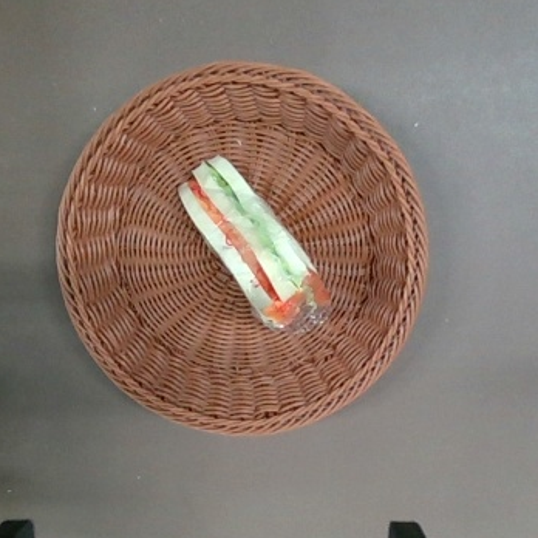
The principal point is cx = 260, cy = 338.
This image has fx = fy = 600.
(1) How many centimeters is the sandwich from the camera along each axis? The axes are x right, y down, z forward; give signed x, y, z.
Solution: (-0.5, -6.5, 42.3)
